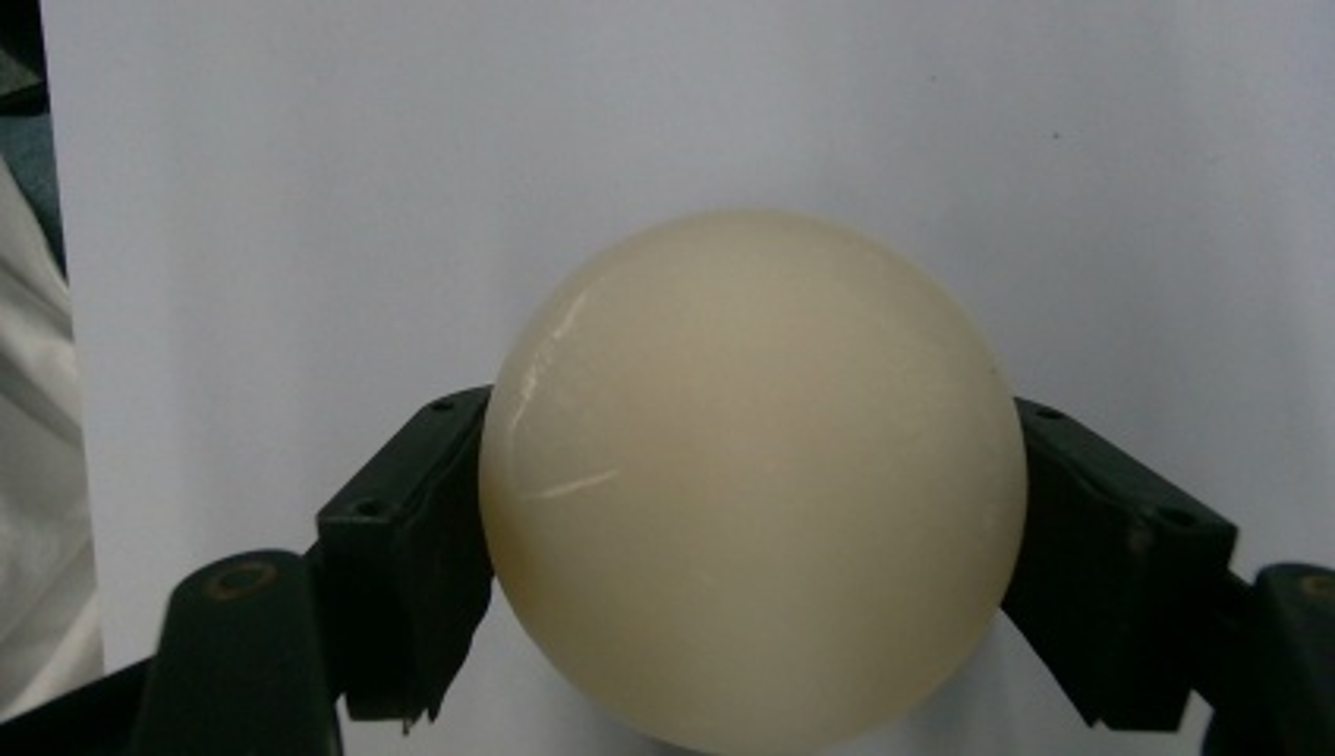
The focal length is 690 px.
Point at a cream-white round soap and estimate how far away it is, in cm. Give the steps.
Location: (754, 448)
Endpoints: (483, 481), (1024, 481)
Apparent size = 1024 - 483 = 541 px
Actual size: about 5.8 cm
Distance from the camera = focal length * actual size / apparent size = 690 * 5.8 / 541 = 7.4 cm
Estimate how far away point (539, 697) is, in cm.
11.3
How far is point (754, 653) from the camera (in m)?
0.070
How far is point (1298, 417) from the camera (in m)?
0.105
